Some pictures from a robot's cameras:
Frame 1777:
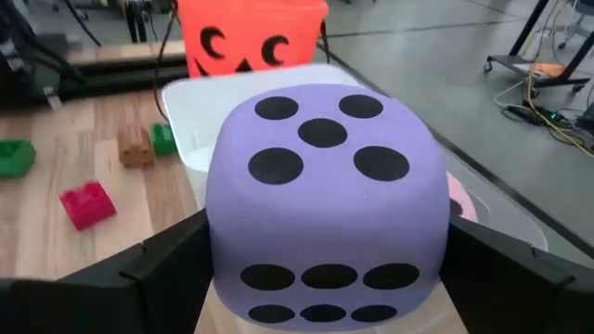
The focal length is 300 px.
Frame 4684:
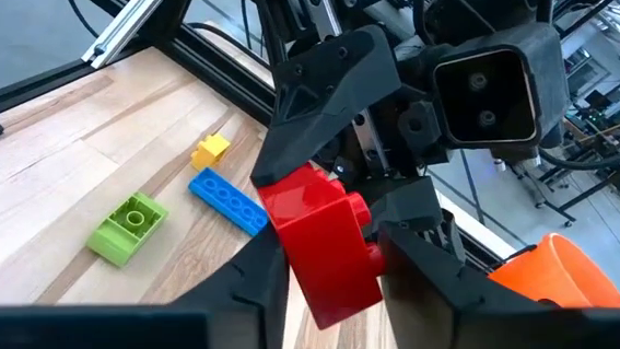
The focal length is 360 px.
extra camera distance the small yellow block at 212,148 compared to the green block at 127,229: 9.4 cm
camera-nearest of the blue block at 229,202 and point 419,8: point 419,8
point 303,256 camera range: 8.9 cm
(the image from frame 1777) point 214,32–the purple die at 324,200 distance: 28.3 cm
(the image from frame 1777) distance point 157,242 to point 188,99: 23.5 cm
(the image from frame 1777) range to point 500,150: 196.0 cm
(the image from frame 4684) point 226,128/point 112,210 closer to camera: point 112,210
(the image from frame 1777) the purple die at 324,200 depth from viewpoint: 8.1 cm
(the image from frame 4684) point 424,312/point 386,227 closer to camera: point 424,312
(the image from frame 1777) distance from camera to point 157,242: 7.6 cm
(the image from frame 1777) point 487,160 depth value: 187.1 cm
